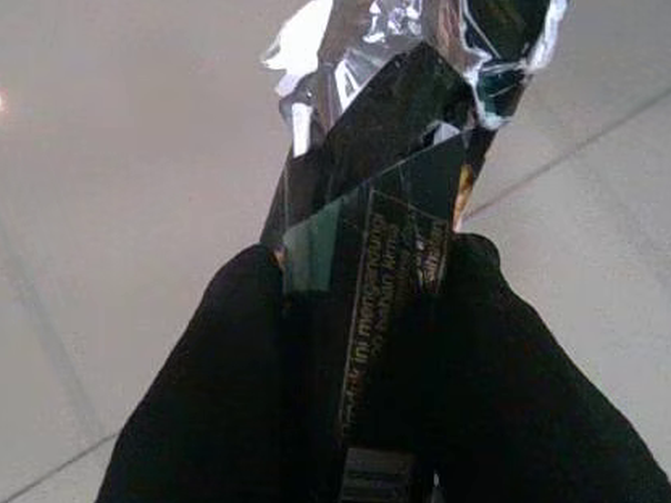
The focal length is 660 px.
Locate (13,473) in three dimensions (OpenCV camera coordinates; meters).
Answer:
(-0.311, 0.214, 0.621)

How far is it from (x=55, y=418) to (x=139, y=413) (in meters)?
0.634

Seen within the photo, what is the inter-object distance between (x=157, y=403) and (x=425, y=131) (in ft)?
0.140

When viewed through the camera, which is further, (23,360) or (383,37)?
(23,360)

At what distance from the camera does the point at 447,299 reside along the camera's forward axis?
79mm

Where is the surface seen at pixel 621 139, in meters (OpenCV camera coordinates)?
(0.277, -0.109, 0.648)

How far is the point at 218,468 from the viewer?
0.060 metres

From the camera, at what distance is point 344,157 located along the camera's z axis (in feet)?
0.273

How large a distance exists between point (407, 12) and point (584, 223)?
1.940 ft

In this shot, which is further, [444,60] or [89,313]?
[89,313]

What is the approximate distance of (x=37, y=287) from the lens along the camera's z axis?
0.659m

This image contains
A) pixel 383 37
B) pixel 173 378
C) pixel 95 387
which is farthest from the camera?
pixel 95 387

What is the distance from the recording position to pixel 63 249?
665 millimetres

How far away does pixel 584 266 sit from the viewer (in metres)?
0.627

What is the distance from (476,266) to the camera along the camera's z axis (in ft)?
0.268

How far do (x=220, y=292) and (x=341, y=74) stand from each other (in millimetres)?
36

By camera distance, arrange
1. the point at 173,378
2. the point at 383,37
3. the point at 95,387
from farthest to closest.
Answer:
the point at 95,387 > the point at 383,37 > the point at 173,378

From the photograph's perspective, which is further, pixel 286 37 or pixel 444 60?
pixel 286 37

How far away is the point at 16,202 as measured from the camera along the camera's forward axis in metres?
0.677

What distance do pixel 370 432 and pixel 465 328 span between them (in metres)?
0.016

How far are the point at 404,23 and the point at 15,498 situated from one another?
67.2 cm

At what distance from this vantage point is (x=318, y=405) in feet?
0.238

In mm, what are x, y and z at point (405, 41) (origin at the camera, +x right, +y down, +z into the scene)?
(9, -28, 86)
